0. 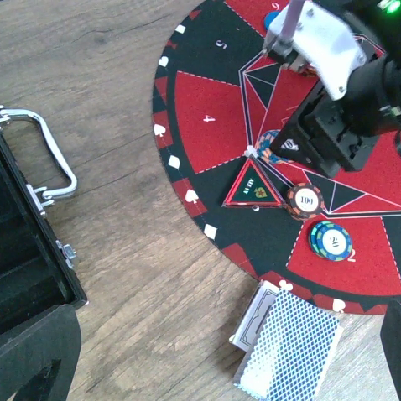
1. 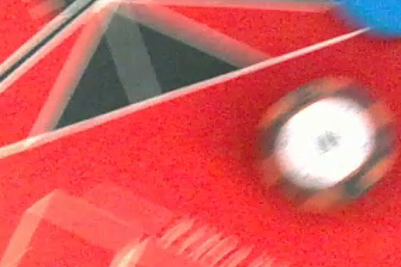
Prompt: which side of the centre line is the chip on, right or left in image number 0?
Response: Right.

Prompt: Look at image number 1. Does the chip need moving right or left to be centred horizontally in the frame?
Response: Left.

